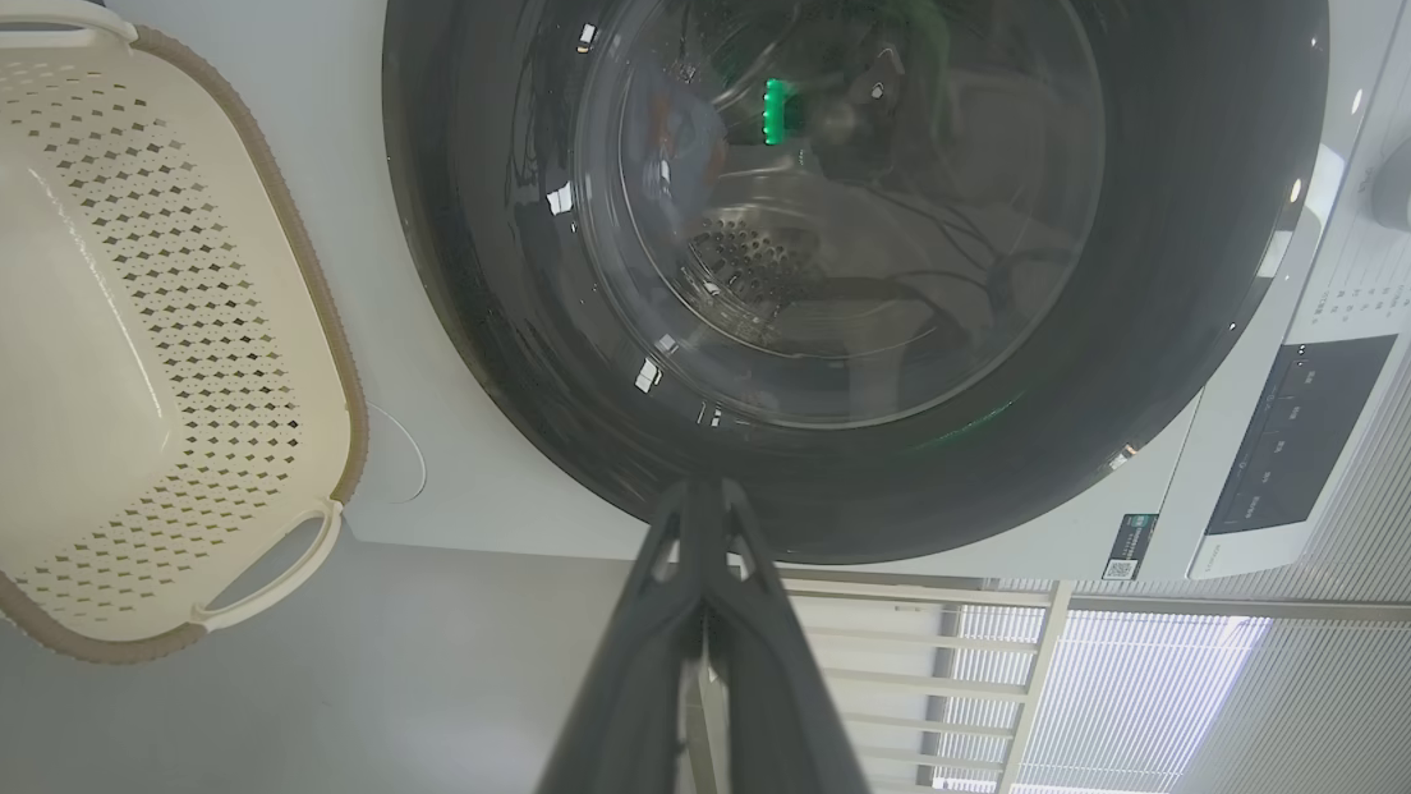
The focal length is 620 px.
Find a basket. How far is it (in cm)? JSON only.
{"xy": [133, 398], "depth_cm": 40.4}
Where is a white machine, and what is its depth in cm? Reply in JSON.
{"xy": [1200, 510], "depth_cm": 40.8}
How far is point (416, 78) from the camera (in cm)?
31.9
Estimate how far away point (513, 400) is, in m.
0.396
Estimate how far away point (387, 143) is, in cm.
34.2
